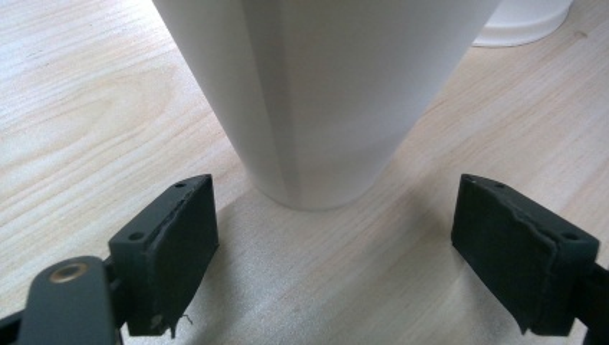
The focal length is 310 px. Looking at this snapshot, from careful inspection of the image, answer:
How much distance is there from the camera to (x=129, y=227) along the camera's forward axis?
6.3 cm

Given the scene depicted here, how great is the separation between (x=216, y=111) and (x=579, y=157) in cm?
13.5

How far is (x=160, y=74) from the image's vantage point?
0.140 metres

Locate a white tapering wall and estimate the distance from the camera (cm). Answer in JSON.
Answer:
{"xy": [323, 94], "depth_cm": 5.4}

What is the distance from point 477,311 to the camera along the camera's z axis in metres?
0.093

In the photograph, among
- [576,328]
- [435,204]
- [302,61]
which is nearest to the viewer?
[302,61]

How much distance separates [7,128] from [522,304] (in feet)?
0.599

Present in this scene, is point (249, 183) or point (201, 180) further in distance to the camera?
point (249, 183)

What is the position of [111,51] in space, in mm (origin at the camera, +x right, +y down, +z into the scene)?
(-92, -58, 148)

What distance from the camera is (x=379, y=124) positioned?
0.066 meters

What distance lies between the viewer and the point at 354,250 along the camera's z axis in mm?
102

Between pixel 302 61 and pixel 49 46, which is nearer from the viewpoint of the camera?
pixel 302 61

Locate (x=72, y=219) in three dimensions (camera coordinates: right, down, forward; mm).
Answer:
(-80, 16, 107)

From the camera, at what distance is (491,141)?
0.123 meters

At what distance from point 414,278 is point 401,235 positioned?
1.4cm

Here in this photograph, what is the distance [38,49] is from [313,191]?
0.508ft

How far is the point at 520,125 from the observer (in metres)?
0.127

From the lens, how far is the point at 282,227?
0.106m
